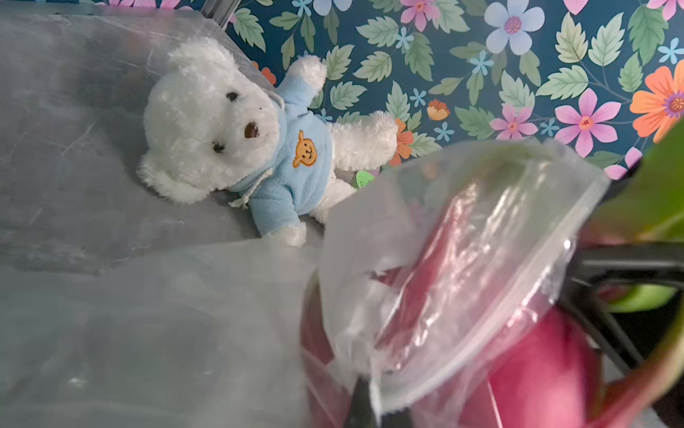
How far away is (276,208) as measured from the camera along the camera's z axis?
0.395 m

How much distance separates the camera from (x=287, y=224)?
1.303 feet

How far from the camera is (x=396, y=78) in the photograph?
23.91 inches

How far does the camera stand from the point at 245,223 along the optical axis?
41.2cm

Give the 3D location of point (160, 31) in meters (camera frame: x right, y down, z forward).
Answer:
(-0.234, -0.226, 0.490)

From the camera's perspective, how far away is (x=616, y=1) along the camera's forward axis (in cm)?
45.5

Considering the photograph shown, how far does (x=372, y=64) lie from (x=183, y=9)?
300mm

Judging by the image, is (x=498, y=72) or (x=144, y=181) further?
(x=498, y=72)

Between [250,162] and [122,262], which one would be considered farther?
[250,162]

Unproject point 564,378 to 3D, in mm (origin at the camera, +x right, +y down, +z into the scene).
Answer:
(64, 44, 99)

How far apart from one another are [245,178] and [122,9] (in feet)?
0.954

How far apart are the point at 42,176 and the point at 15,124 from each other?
4.9cm

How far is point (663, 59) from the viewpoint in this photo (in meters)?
0.464

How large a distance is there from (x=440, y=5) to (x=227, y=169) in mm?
415

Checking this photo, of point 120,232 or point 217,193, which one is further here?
point 217,193

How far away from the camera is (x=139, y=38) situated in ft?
1.509

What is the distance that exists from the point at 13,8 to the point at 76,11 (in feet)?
0.199

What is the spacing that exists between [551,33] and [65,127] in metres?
0.609

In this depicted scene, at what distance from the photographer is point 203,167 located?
13.83 inches

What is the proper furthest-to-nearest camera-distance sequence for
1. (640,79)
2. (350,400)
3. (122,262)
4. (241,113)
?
(640,79), (241,113), (122,262), (350,400)

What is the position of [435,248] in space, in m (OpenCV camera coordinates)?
(0.024, 0.008, 0.091)

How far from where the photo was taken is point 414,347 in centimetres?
8.7

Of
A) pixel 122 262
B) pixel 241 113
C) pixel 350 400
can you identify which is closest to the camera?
pixel 350 400
